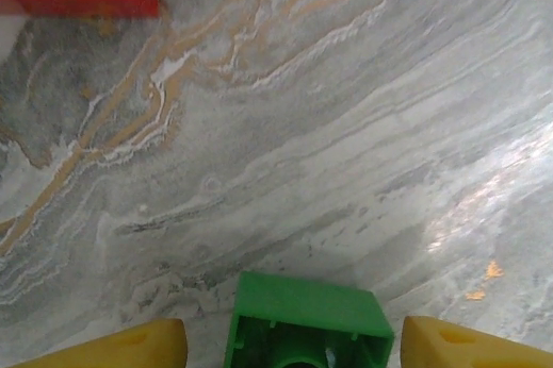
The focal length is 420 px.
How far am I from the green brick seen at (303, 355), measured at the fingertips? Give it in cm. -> 1.0 cm.
